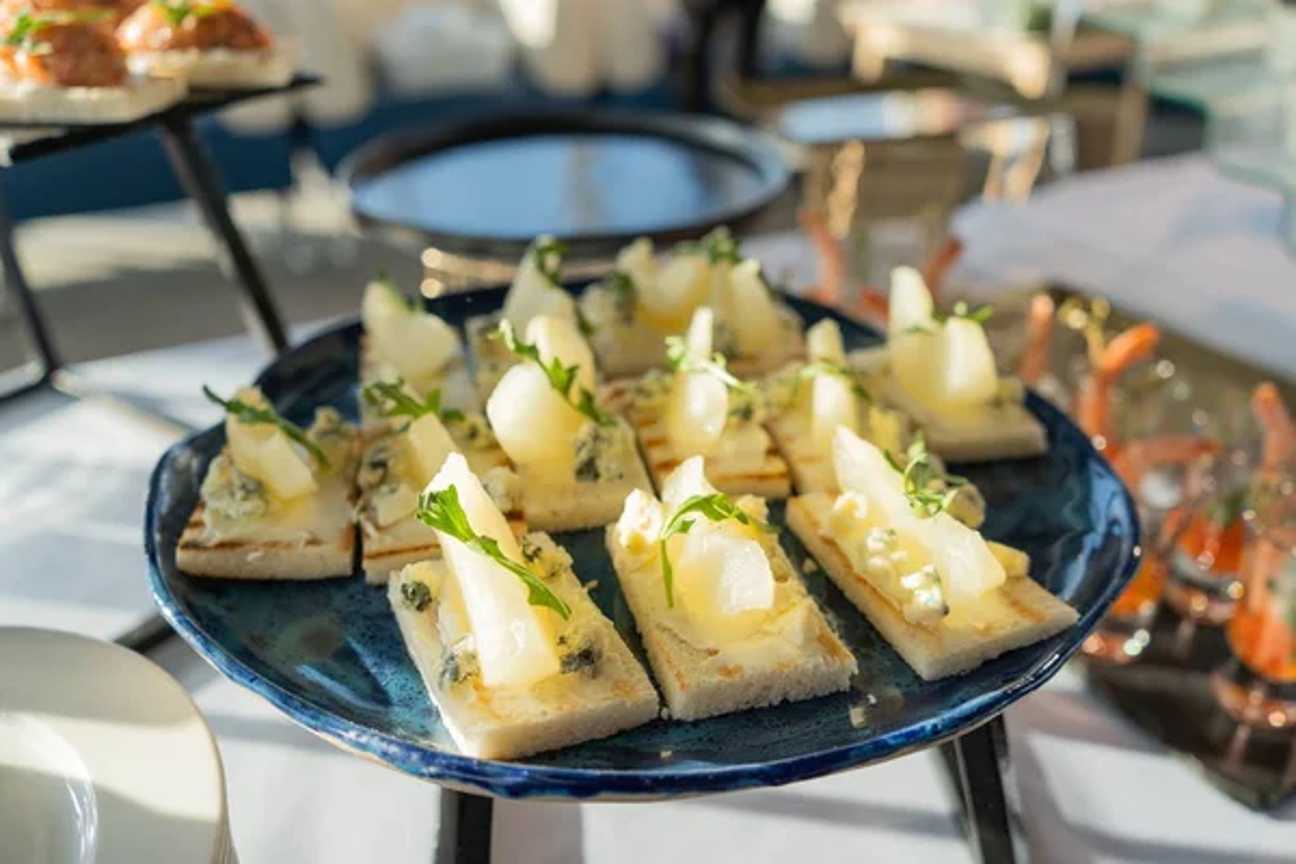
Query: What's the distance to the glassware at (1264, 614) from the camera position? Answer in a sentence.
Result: From the viewpoint of this photo, the glassware at (1264, 614) is 608 mm away.
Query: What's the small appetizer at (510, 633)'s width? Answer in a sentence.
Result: The physical width of the small appetizer at (510, 633) comes out to 51 mm.
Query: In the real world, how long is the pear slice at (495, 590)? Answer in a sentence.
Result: Based on the photo, the length of the pear slice at (495, 590) is estimated at 65 mm.
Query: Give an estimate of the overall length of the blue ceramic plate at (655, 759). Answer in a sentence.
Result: The estimated length of the blue ceramic plate at (655, 759) is 265 mm.
